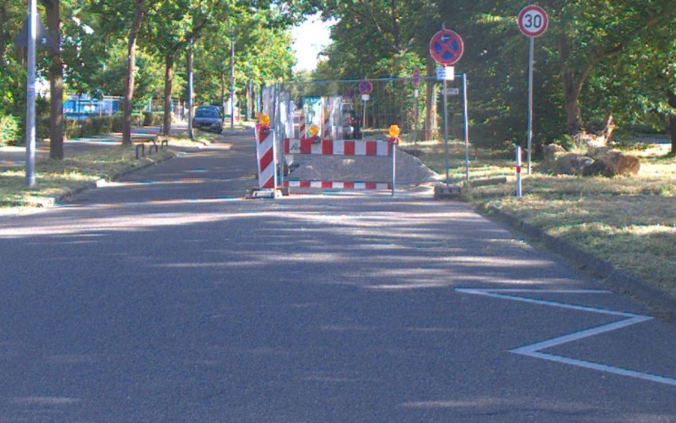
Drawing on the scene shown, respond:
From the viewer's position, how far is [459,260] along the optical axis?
1388 centimetres

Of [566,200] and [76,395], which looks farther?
[566,200]

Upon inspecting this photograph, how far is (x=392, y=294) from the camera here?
36.7 ft

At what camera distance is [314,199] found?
23.5 metres

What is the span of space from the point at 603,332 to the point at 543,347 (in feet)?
2.50

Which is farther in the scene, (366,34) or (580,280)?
(366,34)

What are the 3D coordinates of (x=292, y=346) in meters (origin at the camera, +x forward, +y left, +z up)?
(8.78, 0.30, -0.85)

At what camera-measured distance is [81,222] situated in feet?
63.0

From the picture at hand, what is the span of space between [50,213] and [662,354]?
14.6 m

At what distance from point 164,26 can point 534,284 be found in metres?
40.4

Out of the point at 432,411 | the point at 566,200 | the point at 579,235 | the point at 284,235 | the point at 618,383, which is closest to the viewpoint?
the point at 432,411

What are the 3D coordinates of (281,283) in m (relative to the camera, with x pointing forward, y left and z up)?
(11.85, 0.51, -0.61)

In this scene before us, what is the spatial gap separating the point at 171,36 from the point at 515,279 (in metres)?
47.7

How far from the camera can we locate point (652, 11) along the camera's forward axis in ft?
102

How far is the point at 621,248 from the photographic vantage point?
13.4 metres

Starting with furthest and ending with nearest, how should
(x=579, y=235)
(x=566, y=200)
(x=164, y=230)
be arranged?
(x=566, y=200) → (x=164, y=230) → (x=579, y=235)

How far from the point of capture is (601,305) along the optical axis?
422 inches

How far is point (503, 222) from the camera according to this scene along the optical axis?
18.6m

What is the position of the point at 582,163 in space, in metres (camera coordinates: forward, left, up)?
(26.55, -4.90, 0.92)

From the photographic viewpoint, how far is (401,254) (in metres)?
14.2

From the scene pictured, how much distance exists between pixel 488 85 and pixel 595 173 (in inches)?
440

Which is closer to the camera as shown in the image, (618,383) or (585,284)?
(618,383)

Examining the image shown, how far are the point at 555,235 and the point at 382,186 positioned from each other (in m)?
9.14
